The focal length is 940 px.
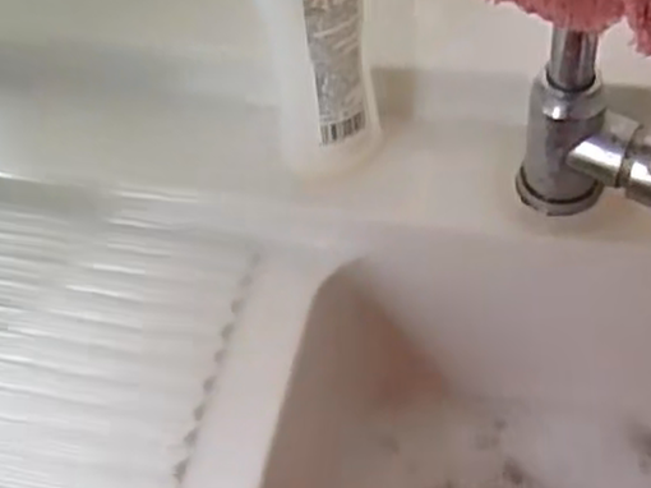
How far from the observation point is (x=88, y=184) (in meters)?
0.78

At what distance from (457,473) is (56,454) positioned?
249 millimetres

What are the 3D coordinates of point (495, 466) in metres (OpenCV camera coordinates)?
(0.104, 0.135, 0.586)

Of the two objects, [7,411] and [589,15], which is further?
[7,411]

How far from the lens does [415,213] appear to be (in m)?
0.58

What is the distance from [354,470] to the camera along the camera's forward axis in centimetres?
57.8

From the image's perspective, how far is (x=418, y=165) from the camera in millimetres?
568

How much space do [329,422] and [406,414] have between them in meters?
0.05

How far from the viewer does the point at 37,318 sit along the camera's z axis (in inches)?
24.21

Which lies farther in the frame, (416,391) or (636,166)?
(416,391)

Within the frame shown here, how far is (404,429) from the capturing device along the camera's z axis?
0.59 m

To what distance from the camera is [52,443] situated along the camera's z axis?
0.61 m

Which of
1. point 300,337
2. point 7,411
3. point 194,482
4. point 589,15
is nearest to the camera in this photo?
point 589,15

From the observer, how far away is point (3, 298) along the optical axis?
601 millimetres

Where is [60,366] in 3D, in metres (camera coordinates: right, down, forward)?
(-0.169, 0.077, 0.619)

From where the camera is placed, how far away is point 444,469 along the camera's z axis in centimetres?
58.6

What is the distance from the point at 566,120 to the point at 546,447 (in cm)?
21.9

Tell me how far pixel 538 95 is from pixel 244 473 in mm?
242

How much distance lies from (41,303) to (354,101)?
0.25 m

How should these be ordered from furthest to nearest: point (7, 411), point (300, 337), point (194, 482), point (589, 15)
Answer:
point (7, 411) > point (300, 337) > point (194, 482) > point (589, 15)

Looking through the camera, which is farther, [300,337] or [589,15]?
[300,337]

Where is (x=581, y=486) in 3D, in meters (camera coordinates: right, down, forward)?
(0.156, 0.147, 0.585)

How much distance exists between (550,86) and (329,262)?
0.17m
